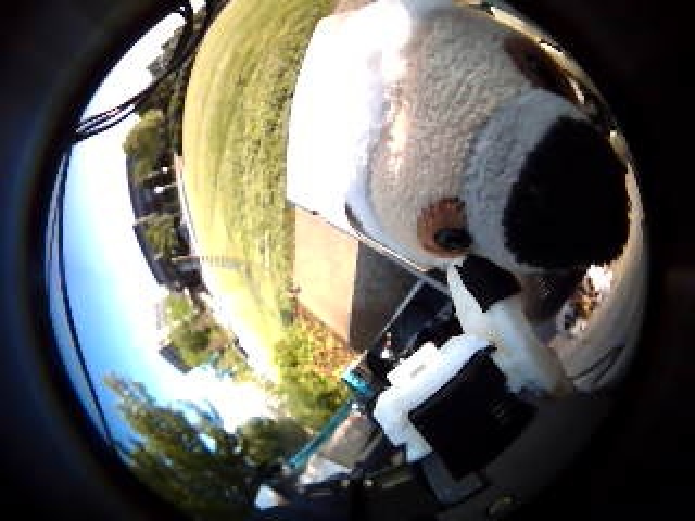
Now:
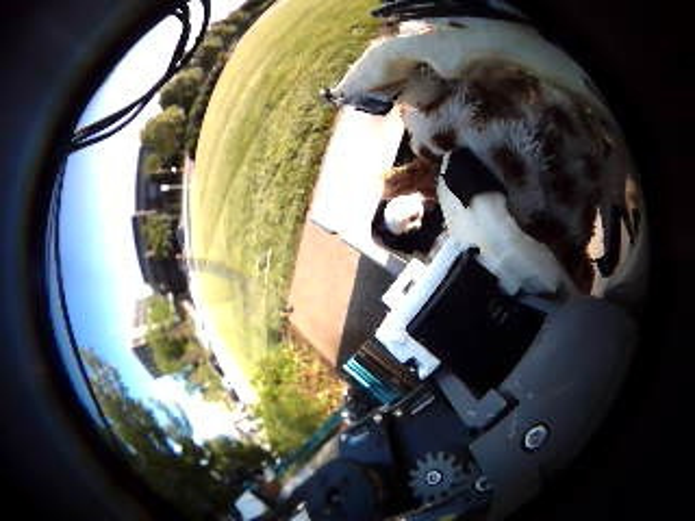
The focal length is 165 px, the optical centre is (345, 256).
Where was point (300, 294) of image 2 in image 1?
[304, 274]
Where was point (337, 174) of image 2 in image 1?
[305, 137]
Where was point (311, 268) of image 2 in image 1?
[310, 246]
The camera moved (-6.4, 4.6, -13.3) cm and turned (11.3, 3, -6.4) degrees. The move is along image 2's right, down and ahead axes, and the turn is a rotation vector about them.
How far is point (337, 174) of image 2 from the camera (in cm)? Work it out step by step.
In image 1: (305, 137)
Lens distortion: too large to triangulate
Depth ≈ 53.6 cm
